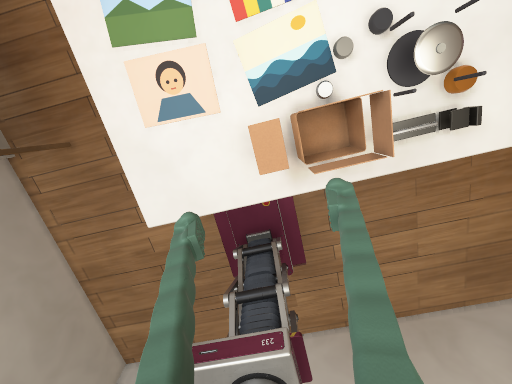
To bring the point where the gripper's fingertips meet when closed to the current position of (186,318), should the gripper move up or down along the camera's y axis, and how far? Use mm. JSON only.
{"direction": "down", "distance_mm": 34}

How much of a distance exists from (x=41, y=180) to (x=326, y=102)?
1.98 m

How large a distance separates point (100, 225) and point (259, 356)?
5.431ft

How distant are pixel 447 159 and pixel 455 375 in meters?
1.63

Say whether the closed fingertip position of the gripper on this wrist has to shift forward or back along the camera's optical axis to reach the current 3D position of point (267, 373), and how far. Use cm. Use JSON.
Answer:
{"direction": "forward", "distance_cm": 38.2}

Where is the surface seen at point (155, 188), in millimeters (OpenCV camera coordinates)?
(-365, -13, 802)

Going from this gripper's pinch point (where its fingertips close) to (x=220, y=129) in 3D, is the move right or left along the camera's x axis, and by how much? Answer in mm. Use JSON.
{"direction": "left", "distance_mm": 124}

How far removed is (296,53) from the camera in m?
0.67

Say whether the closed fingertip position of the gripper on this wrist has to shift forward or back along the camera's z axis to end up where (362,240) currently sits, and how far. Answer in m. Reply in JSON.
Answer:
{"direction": "back", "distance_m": 0.080}

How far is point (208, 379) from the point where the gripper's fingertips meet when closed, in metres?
0.62

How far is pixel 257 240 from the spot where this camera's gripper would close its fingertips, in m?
1.17

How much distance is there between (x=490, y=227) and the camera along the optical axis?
164.7 centimetres

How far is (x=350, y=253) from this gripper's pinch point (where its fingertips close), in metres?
0.09

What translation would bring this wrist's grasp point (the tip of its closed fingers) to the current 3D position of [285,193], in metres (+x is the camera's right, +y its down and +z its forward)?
(0.102, -0.008, 0.629)

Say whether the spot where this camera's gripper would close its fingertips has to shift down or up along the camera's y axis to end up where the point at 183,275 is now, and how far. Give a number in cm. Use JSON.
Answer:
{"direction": "down", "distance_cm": 2.5}

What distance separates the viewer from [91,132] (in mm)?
1478

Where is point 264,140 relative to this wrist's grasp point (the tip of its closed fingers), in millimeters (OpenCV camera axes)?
(19, -160, 455)

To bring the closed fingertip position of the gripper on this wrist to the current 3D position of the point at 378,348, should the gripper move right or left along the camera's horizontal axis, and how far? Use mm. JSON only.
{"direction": "right", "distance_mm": 24}

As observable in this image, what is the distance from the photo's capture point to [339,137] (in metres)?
0.74

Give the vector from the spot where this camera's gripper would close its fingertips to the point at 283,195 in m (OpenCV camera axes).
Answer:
(0.095, -0.001, 0.631)
